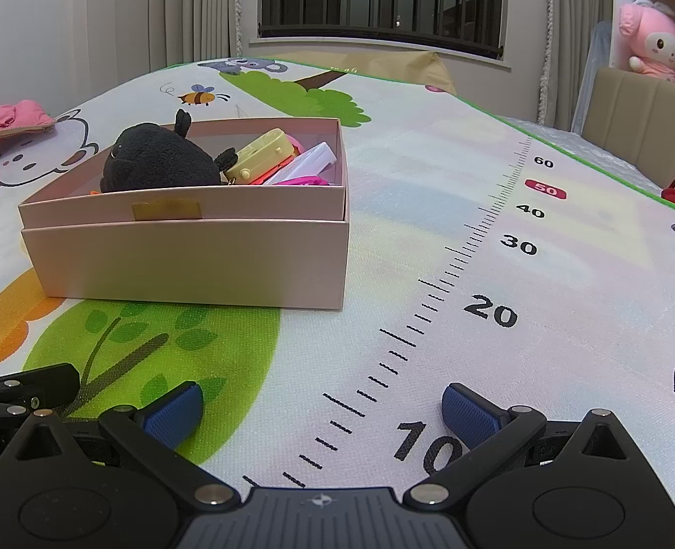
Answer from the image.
* **viewer distance to the spot at (309,213):** 16 cm
* **camera-to-spot at (388,3) distance:** 165 cm
* **the spot at (309,213) ↔ the spot at (388,3) distance:** 215 cm
* **the spot at (41,437) distance from viewpoint:** 6 cm
* **the spot at (597,426) z-depth:** 7 cm
* **the spot at (395,370) camera depth:** 16 cm
* **more remote of the spot at (580,187) and the spot at (519,475):** the spot at (580,187)
